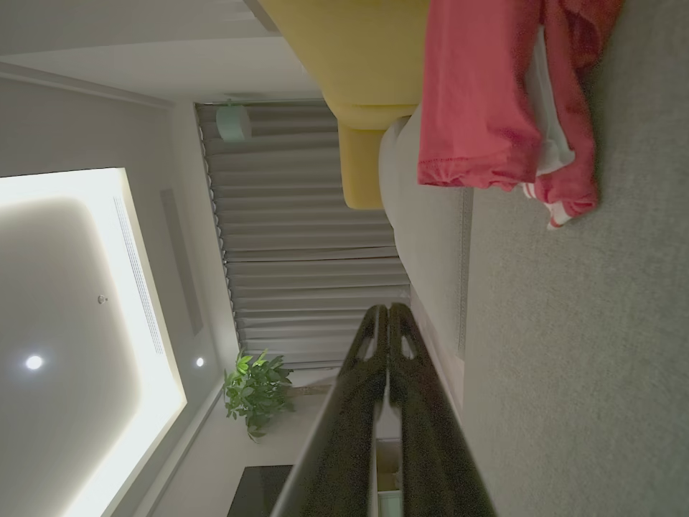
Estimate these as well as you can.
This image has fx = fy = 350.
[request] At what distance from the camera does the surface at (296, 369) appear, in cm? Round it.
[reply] About 429 cm
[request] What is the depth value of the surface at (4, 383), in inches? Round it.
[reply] About 75 in
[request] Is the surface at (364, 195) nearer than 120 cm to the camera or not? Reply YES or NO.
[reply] NO
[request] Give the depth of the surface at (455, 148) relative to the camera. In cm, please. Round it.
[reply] About 24 cm
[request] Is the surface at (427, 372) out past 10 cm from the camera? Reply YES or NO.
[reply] NO
